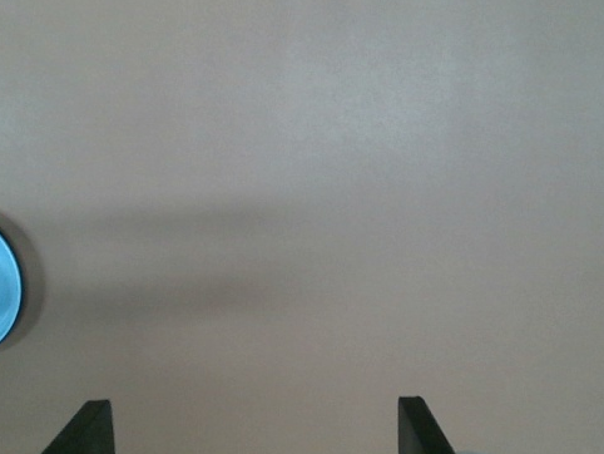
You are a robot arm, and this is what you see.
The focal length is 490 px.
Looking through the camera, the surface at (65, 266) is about 587 millimeters away.
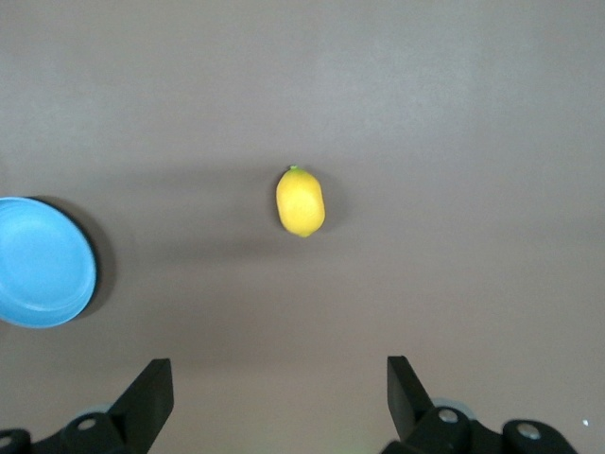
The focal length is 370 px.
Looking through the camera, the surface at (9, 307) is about 546 millimeters away.
